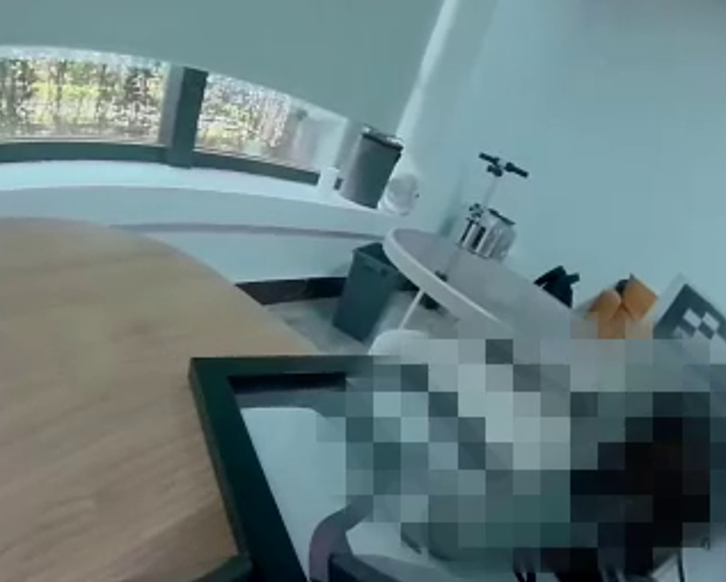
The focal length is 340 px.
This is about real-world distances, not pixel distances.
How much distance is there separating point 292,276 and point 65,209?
0.829 meters

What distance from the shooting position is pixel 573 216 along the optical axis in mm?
2355

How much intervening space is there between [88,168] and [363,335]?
1.090 m

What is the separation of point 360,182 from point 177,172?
2.663 feet

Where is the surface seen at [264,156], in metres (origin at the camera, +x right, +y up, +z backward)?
(-0.390, 0.575, -1.430)

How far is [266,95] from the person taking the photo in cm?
130.6

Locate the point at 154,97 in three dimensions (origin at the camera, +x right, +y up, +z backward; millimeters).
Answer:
(-636, 679, -996)

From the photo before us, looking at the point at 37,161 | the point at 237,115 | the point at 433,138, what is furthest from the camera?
the point at 433,138

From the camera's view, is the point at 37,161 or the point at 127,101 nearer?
the point at 37,161

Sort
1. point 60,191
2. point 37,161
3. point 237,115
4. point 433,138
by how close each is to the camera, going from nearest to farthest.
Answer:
point 60,191, point 37,161, point 237,115, point 433,138

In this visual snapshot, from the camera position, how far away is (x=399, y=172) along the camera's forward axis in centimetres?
175.7

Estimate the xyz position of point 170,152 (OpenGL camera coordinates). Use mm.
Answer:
(-598, 486, -1036)

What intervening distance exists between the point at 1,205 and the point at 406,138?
1660mm

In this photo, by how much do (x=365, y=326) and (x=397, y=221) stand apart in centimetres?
60.8

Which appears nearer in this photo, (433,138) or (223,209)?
(223,209)

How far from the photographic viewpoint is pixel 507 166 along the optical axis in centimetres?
181.0

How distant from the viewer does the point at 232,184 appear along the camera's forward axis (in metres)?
1.050

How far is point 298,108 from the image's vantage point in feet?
4.768

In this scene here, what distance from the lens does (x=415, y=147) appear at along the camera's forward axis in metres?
1.745

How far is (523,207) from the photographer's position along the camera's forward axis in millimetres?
2509

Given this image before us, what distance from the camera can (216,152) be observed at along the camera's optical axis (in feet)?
3.969

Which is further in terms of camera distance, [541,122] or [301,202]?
[541,122]

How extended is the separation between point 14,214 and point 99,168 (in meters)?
0.315
